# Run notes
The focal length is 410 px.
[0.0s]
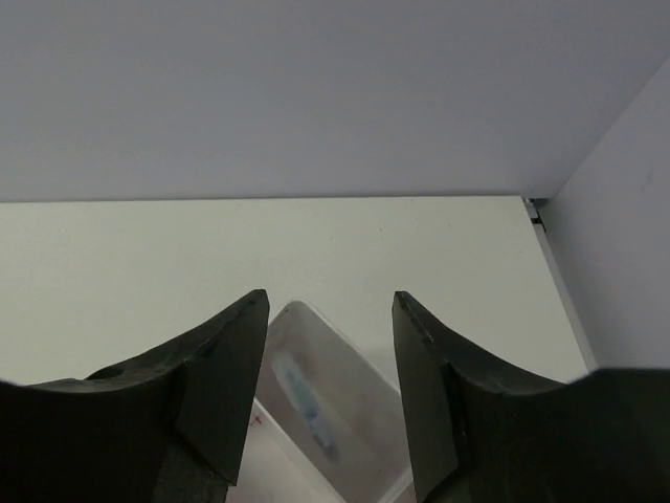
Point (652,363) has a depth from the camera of 33 centimeters.
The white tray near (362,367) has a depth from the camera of 20 centimeters.
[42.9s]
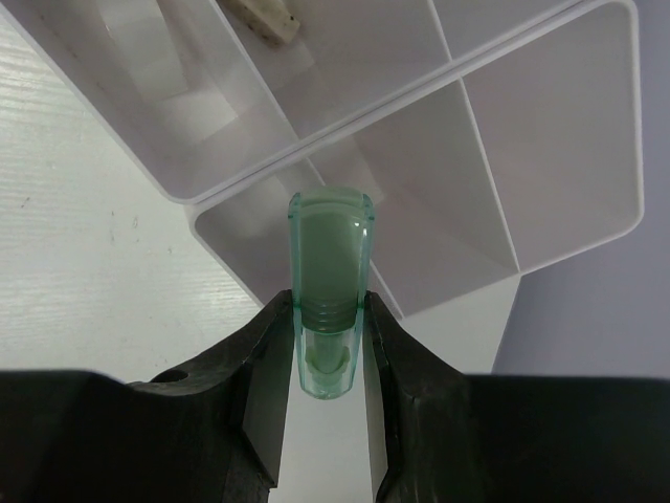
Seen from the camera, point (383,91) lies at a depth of 13 centimeters.
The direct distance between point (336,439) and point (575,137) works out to 28 centimeters.
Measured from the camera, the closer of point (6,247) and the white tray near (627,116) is the white tray near (627,116).
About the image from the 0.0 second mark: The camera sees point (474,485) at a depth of 7 centimeters.
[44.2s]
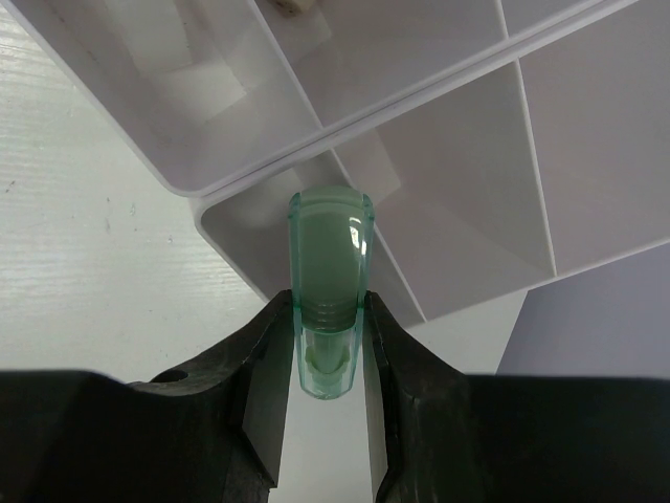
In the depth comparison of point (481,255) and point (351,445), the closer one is point (481,255).
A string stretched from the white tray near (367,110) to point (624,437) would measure 10 centimeters.
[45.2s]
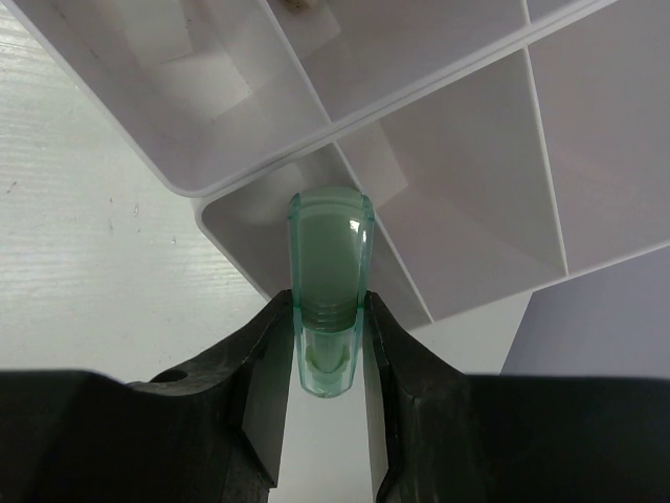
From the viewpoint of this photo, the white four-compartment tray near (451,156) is 17 centimeters away.
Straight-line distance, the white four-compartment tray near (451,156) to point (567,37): 6 centimeters.
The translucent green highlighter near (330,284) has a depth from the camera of 13 centimeters.
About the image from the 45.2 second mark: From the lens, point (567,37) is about 15 centimeters away.
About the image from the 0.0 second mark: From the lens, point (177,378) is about 7 centimeters away.
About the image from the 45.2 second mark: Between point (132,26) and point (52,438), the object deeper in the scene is point (132,26).
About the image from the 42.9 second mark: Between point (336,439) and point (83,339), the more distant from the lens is point (336,439).
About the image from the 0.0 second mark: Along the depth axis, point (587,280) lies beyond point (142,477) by 33 centimeters.
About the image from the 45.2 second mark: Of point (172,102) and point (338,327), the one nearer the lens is point (338,327).
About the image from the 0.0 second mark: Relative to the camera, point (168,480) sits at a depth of 7 centimeters.
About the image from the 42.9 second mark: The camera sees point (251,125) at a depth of 19 centimeters.
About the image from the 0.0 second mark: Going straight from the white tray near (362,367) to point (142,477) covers 14 centimeters.
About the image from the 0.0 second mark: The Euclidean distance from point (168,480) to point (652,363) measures 38 centimeters.
